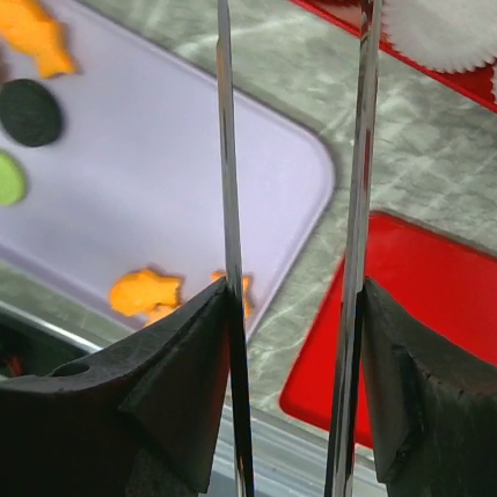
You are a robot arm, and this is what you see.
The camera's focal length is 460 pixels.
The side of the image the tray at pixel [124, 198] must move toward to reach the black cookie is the left.
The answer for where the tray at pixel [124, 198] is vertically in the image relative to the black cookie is down.
